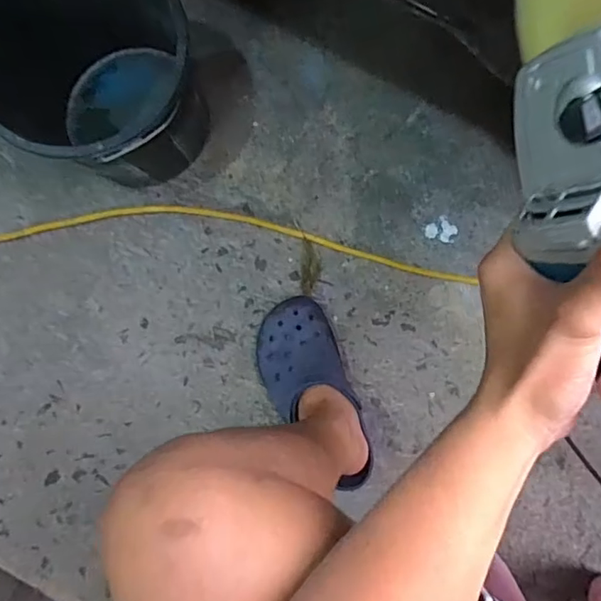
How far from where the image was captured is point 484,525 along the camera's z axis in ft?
0.901

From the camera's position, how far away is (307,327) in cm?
79.1

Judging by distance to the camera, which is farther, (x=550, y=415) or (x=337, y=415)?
(x=337, y=415)

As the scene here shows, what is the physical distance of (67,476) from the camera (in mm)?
845

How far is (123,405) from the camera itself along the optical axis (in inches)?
33.62

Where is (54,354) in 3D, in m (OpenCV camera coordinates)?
(-0.387, 0.085, 0.885)

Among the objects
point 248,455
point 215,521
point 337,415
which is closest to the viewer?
point 215,521

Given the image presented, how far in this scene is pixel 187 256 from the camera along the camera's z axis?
2.905 ft

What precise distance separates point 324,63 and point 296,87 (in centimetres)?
5.9

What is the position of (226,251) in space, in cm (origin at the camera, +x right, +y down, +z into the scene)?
(-11.7, -8.0, 88.3)

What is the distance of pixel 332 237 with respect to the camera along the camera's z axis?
867mm

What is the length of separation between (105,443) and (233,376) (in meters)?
0.220

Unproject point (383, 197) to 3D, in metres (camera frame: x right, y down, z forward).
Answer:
(0.134, -0.166, 0.859)

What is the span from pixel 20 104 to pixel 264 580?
744mm

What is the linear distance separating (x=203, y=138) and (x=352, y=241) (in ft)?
0.969

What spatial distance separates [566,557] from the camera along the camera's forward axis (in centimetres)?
75.9

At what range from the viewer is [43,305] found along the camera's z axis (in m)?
0.896

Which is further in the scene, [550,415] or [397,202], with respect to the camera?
[397,202]

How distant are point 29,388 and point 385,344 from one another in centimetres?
56.2

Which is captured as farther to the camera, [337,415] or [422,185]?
[422,185]

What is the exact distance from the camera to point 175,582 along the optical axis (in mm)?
300

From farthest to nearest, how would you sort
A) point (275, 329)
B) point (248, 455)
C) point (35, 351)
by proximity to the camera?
point (35, 351) → point (275, 329) → point (248, 455)

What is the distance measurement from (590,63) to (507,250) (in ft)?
0.343
